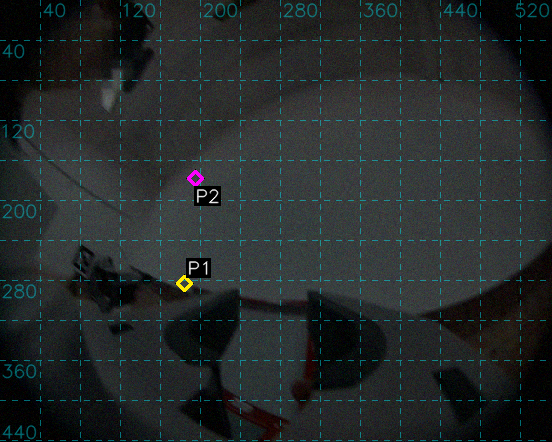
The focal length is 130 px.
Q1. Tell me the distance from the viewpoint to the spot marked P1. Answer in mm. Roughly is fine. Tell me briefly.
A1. Approximately 411 millimetres.

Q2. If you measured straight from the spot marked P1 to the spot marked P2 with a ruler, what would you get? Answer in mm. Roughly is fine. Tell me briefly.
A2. Roughly 821 millimetres.

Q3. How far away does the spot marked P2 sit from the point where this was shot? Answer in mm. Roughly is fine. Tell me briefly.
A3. 913 millimetres, roughly.

